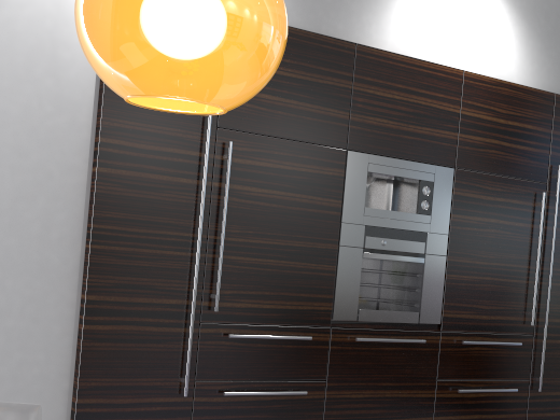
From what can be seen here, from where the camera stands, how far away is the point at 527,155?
19.9ft

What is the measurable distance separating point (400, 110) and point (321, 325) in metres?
1.33

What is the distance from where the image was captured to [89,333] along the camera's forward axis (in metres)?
4.64

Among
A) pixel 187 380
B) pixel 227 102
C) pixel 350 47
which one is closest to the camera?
pixel 227 102

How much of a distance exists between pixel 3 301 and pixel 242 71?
321 centimetres

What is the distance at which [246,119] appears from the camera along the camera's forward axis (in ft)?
16.6

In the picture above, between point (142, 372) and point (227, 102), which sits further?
point (142, 372)

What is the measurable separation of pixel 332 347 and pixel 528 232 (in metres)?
1.64

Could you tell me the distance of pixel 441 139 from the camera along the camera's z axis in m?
5.70

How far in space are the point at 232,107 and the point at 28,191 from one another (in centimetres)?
307

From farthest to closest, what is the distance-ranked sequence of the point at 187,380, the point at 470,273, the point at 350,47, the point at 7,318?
the point at 470,273, the point at 350,47, the point at 187,380, the point at 7,318

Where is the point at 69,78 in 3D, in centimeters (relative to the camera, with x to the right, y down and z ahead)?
(-98, -61, 466)

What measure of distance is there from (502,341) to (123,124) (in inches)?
110

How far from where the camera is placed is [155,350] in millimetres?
4806

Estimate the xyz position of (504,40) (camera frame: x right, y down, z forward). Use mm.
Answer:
(1429, -1082, 6036)

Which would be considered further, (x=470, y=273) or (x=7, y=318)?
(x=470, y=273)

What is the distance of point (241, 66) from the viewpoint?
159 cm

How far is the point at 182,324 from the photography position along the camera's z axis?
16.0ft

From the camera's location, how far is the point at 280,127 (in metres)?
5.15

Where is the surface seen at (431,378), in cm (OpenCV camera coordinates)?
(91, 102, 569)

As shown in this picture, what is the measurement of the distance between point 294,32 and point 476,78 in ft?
4.29

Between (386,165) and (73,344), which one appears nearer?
(73,344)

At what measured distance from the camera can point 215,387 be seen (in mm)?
4971
